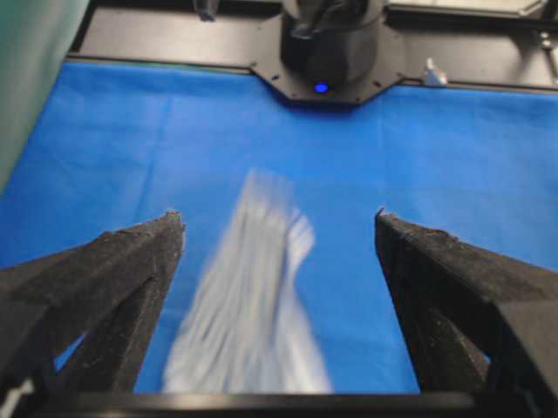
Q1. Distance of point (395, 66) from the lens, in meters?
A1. Approximately 0.746 meters.

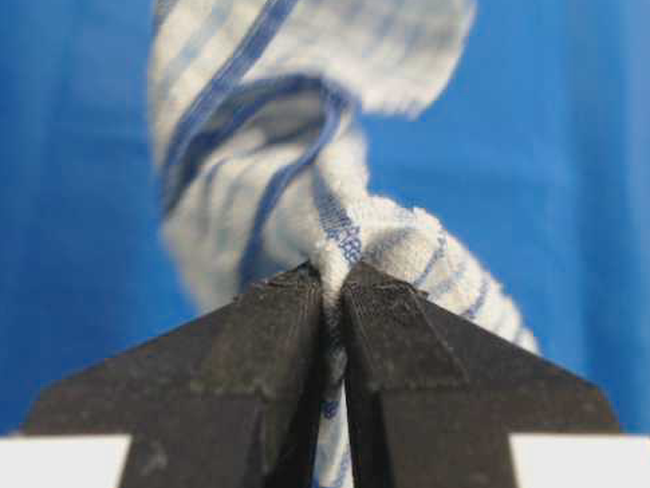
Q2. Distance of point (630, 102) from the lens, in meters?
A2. Approximately 0.456 meters.

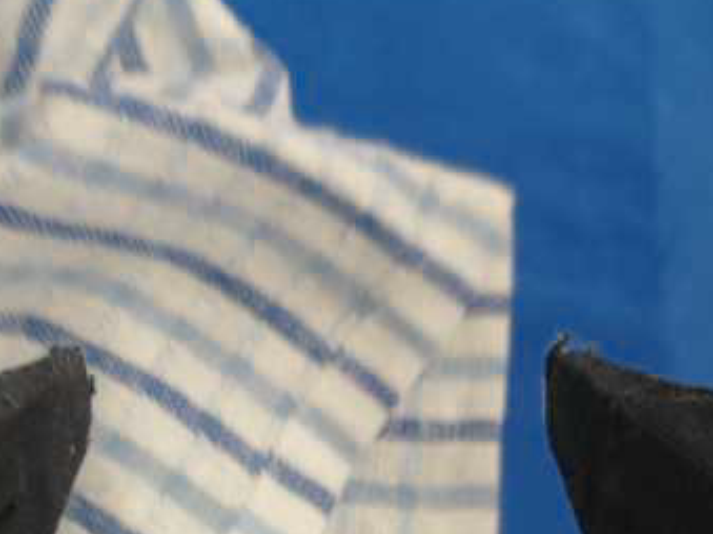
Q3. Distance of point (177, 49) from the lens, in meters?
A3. Approximately 0.291 meters.

